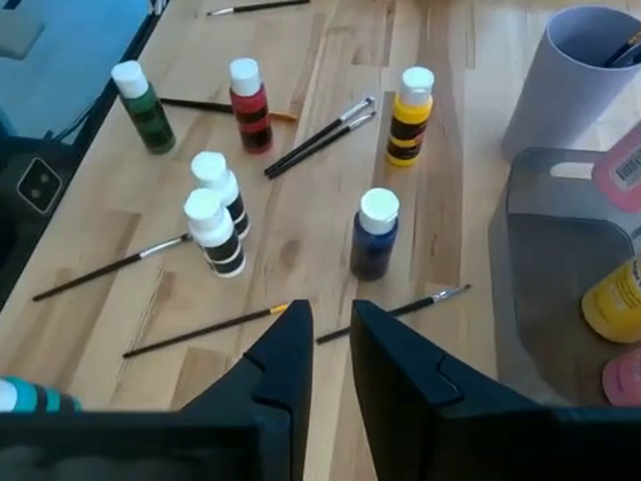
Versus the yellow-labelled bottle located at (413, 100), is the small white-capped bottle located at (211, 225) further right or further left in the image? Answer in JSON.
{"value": "left"}

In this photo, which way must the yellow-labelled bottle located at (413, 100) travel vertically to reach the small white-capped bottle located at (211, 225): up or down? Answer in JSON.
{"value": "down"}

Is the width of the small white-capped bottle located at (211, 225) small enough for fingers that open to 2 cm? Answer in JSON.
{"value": false}

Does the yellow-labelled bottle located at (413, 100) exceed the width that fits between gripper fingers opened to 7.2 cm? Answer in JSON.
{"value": false}

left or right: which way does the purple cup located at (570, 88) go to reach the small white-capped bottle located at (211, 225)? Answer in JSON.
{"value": "left"}

